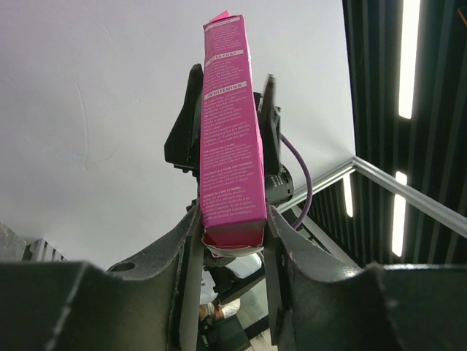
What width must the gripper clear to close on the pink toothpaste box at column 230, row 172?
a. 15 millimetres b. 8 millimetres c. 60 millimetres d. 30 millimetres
d

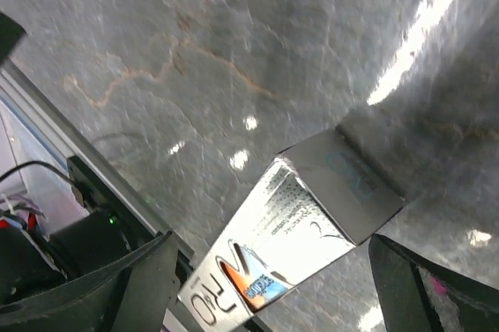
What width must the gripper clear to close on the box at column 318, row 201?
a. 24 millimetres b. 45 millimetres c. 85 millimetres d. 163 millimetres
b

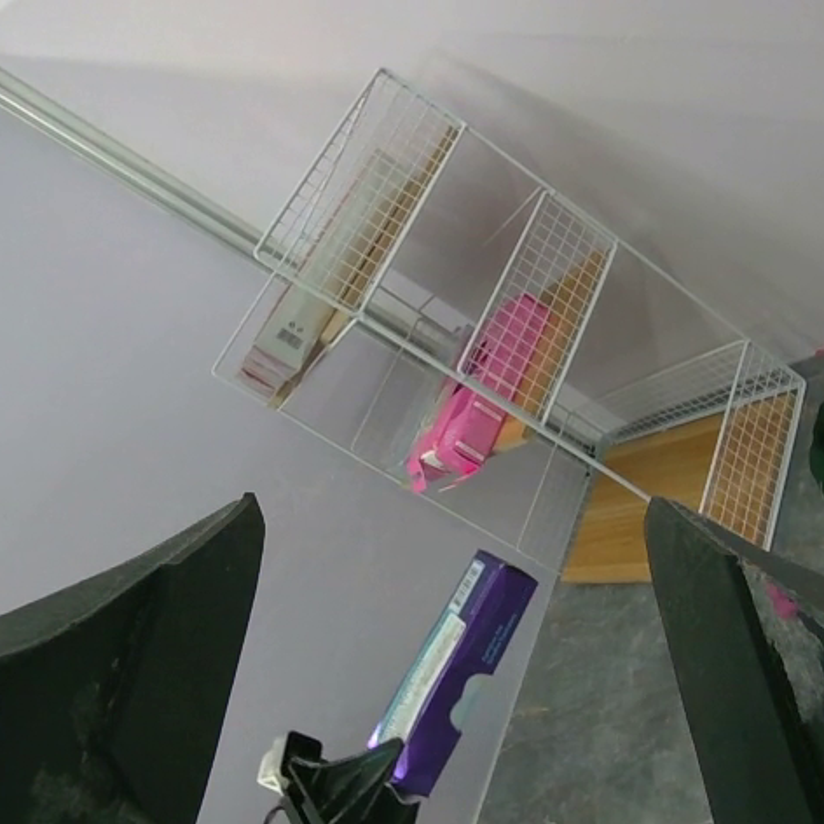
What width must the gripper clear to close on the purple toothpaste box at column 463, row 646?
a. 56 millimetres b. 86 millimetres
a

